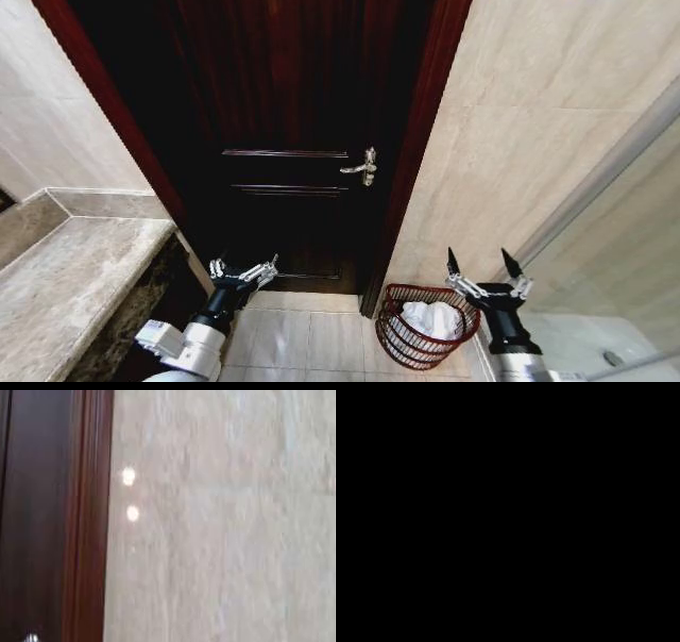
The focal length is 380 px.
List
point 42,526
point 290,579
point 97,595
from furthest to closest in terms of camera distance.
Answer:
point 42,526 → point 290,579 → point 97,595

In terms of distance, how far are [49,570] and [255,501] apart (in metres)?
0.344

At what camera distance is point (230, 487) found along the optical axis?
0.570 metres

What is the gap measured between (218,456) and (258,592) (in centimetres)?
16.2

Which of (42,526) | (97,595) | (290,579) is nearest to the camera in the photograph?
(97,595)

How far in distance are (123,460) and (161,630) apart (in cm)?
19.2

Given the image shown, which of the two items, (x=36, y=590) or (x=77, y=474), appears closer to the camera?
(x=77, y=474)

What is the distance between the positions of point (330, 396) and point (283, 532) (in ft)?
0.596

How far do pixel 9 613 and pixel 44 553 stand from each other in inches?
3.75

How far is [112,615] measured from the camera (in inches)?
20.15

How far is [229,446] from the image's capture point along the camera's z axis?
1.913 feet

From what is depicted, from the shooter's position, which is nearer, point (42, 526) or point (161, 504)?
point (161, 504)

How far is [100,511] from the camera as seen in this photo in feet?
1.681

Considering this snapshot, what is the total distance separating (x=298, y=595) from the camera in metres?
0.546

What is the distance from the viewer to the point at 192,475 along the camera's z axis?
0.569m

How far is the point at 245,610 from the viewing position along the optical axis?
1.761 ft

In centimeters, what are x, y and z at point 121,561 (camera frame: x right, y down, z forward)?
(-6.7, 4.8, 52.8)

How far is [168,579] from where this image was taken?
21.12 inches

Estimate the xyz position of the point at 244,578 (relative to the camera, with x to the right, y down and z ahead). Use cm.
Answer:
(10.9, 6.8, 54.6)

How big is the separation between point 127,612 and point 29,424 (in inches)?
12.68

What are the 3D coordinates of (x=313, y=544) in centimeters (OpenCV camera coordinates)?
(21.1, 3.2, 56.1)

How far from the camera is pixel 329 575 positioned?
554 mm

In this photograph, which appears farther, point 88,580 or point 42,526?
point 42,526
